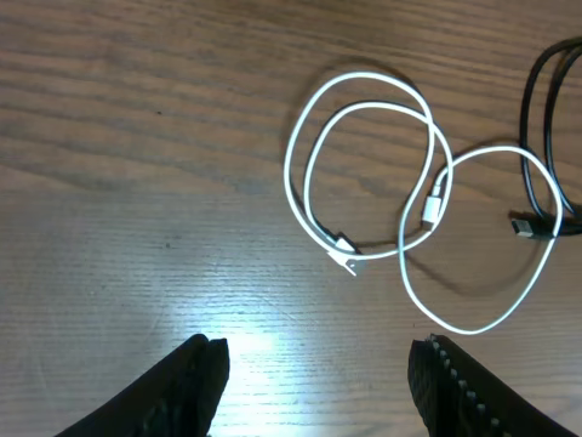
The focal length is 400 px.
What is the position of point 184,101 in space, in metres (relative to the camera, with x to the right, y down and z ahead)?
(-0.060, -0.066, 0.228)

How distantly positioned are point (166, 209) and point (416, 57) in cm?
18.0

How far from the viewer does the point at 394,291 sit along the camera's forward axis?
278 mm

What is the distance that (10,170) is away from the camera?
224 millimetres

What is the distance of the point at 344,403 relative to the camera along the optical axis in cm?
29.4

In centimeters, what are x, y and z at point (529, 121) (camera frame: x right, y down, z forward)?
(16.7, -6.8, 26.4)

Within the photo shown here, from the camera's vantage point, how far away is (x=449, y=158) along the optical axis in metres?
0.255

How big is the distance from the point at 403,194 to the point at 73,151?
200 millimetres

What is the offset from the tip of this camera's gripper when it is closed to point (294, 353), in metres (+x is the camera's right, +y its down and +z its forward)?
(-0.004, 0.061, 0.182)

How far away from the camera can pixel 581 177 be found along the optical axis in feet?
0.922

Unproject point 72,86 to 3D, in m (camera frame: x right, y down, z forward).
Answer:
(-0.117, -0.070, 0.218)

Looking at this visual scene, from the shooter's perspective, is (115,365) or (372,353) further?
(372,353)

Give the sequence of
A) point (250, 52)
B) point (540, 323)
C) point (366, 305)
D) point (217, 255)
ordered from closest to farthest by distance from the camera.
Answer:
point (250, 52)
point (217, 255)
point (366, 305)
point (540, 323)

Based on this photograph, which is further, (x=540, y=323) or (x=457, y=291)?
(x=540, y=323)

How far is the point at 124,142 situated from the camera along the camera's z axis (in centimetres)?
22.9

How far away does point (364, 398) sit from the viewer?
11.64 inches

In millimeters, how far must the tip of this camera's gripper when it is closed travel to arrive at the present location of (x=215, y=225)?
164

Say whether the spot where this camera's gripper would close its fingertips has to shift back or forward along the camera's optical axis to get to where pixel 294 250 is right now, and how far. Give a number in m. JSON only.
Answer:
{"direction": "forward", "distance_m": 0.164}

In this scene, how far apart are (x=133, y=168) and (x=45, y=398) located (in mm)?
158

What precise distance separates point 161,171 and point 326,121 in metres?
0.103

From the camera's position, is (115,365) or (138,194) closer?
(138,194)

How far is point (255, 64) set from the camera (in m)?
0.229

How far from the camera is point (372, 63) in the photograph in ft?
0.783

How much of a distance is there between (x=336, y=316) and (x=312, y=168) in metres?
0.105

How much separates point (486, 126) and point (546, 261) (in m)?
0.122

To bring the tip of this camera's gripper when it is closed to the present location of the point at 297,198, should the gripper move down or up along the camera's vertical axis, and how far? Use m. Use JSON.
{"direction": "up", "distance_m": 0.047}

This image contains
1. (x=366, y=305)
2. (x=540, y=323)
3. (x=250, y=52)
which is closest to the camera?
(x=250, y=52)
